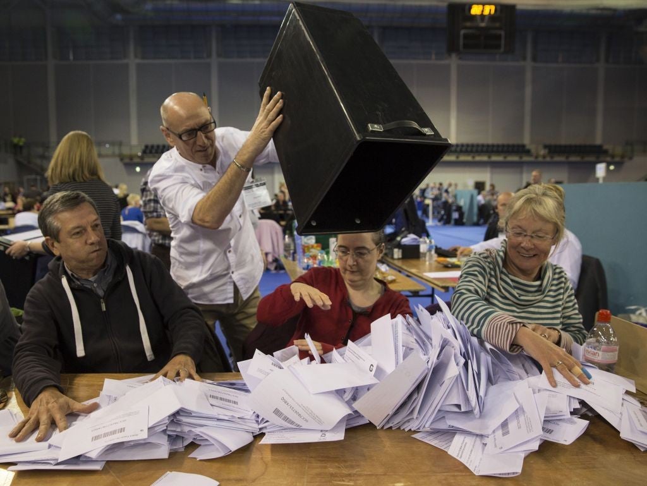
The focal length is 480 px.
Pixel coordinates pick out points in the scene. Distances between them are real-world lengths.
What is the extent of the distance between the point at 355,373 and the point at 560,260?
239 centimetres

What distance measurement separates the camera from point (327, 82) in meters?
0.95

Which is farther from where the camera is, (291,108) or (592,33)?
(592,33)

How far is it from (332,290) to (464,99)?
16.8m

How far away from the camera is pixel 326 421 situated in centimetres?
100

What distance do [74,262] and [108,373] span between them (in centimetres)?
38

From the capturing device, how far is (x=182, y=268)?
2.04 m

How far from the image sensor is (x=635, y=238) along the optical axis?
3418 mm

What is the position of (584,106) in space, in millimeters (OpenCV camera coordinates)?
(9378, -4911, 17172)

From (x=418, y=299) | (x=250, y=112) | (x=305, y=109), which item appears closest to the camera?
(x=305, y=109)

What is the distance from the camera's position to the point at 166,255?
10.2ft

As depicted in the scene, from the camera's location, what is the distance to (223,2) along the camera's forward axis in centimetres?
1423

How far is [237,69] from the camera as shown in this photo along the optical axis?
16.3 metres

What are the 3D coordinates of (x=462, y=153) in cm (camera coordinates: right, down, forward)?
(494, -318, 1691)

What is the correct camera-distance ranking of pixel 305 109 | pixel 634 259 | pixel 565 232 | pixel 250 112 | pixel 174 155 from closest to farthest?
1. pixel 305 109
2. pixel 174 155
3. pixel 565 232
4. pixel 634 259
5. pixel 250 112

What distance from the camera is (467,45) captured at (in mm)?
7668

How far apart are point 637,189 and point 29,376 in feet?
12.3

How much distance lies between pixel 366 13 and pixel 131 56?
7849 mm

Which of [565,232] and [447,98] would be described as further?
[447,98]

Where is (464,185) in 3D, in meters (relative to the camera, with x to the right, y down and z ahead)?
(5.14, -2.10, 17.45)

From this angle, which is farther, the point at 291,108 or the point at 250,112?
the point at 250,112

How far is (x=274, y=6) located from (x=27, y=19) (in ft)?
26.3

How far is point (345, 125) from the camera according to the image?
2.95 ft
